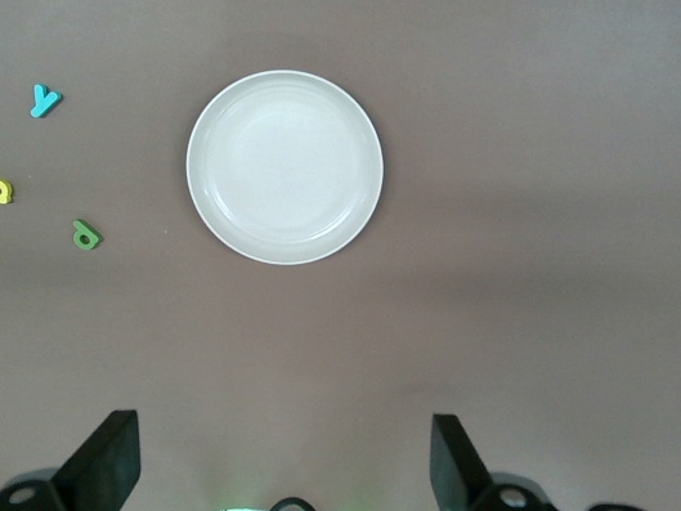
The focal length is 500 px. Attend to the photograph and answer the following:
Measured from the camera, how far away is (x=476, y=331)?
601 millimetres

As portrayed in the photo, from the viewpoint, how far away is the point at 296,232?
543 millimetres

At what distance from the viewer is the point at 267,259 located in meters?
0.540

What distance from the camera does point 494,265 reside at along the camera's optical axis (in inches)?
22.56

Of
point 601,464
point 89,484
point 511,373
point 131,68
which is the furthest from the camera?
point 601,464

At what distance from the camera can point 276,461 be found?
2.145ft

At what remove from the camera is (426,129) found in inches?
20.38

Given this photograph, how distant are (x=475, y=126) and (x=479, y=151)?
2.6cm

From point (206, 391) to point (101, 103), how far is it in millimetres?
354

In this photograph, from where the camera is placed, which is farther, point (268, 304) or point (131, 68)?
point (268, 304)

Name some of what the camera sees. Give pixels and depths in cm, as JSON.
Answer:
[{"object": "beige plate", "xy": [283, 165], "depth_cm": 51.9}]

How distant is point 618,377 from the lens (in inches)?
24.89

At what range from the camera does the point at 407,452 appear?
65.7 cm

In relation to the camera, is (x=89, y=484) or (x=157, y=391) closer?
(x=89, y=484)

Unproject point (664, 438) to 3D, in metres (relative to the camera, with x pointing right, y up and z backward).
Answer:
(0.424, -0.239, -0.667)

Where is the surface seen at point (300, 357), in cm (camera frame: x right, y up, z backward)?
(-4.8, -12.2, -60.2)

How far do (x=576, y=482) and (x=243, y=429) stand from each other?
45.2 centimetres

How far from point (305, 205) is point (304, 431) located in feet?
0.978
